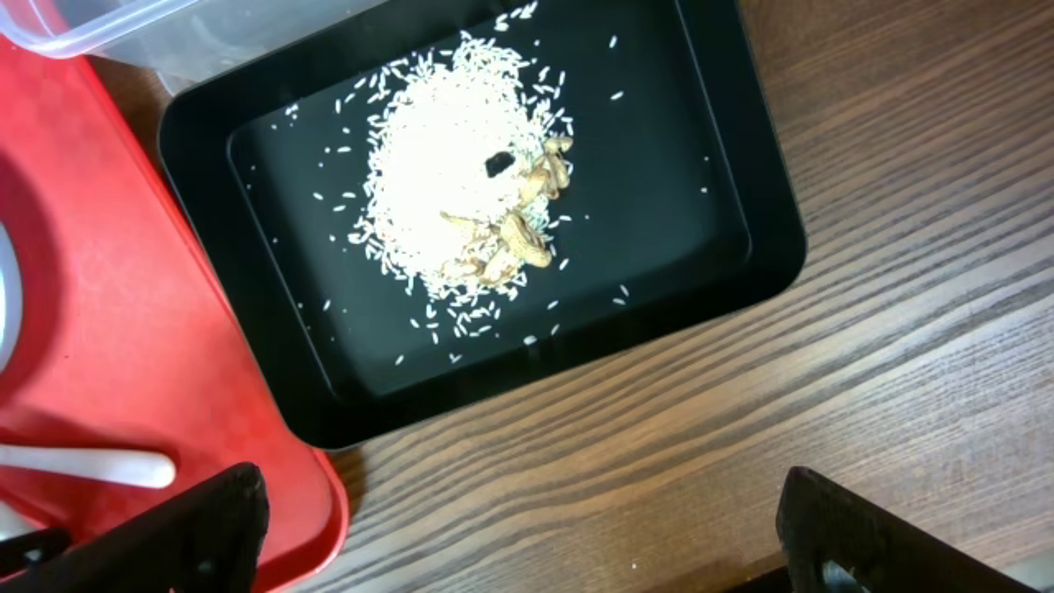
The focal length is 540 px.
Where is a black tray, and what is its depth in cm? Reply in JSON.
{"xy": [700, 247], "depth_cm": 28.5}
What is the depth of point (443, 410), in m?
0.277
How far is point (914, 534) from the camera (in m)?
0.067
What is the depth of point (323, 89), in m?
0.277
